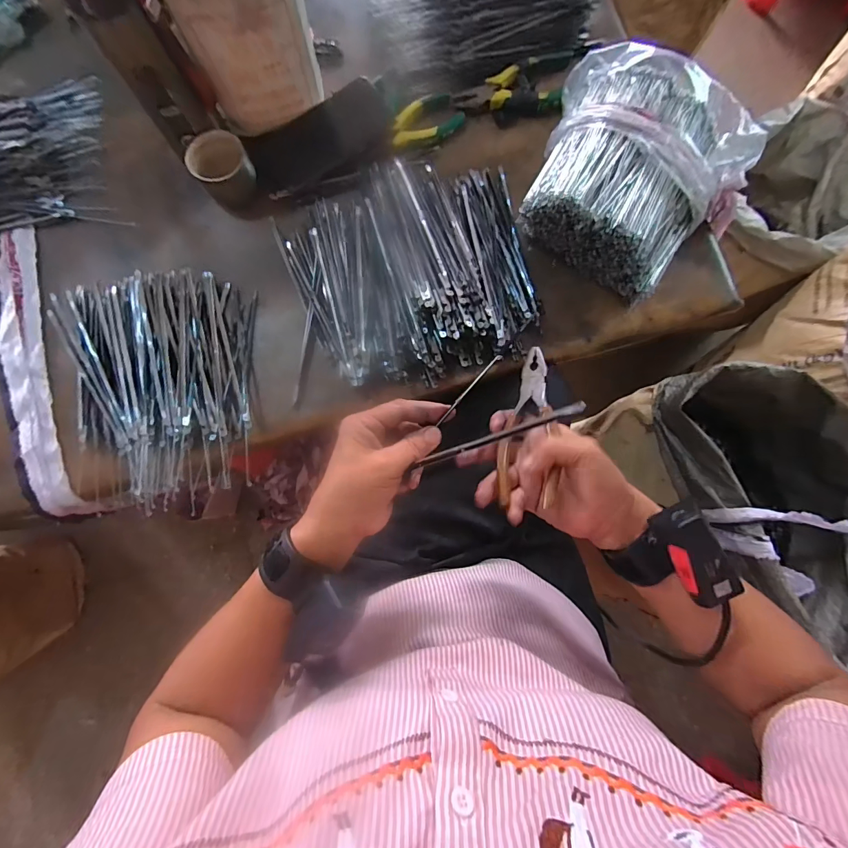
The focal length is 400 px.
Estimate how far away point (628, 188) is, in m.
0.393
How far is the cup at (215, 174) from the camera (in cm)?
46.3
